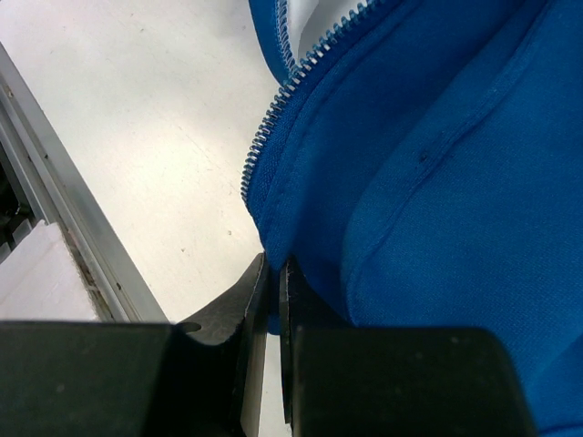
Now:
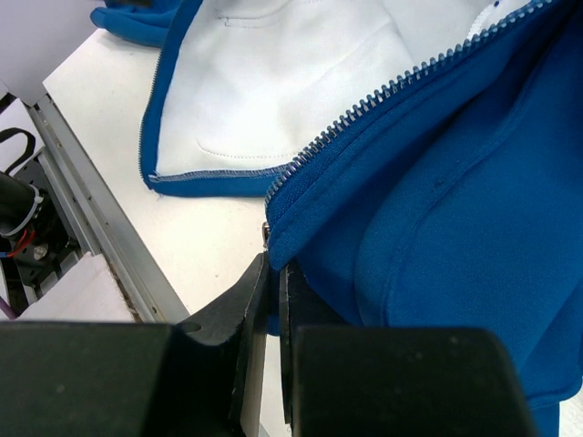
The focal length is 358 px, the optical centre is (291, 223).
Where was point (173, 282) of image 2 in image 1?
[134, 257]
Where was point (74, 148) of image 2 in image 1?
[27, 99]
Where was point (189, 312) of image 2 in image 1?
[152, 293]
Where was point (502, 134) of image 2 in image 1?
moved
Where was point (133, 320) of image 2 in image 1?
[90, 300]
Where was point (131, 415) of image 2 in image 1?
on the gripper
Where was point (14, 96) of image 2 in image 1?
out of view
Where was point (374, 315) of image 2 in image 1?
hidden
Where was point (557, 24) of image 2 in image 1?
out of view
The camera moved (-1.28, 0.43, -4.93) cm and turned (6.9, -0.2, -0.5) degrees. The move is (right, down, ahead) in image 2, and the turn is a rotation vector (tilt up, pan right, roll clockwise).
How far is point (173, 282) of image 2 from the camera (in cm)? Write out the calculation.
In image 1: (134, 257)
Lens distortion: small
Corrected for the turn = (134, 257) rotated by (-6.9, 0.2, 0.5) degrees = (132, 300)
Shift in x = 132 - 173 = -41 px
Pixels from centre = 132 - 291 = -159 px
Depth = (focal length * move right - pixels from centre * move ahead) / shift = (358 * (-1.28) - (-159) * (-4.93)) / (-41) = (-458.24 - 783.87) / (-41) = -1242.11 / (-41) = 30.3 cm
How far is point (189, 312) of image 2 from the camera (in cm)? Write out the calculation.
In image 1: (152, 293)
Lens distortion: small
Corrected for the turn = (152, 293) rotated by (-6.9, 0.2, 0.5) degrees = (148, 338)
Shift in x = 148 - 189 = -41 px
Pixels from centre = 148 - 291 = -143 px
Depth = (focal length * move right - pixels from centre * move ahead) / shift = (358 * (-1.28) - (-143) * (-4.93)) / (-41) = (-458.24 - 704.99) / (-41) = -1163.23 / (-41) = 28.4 cm
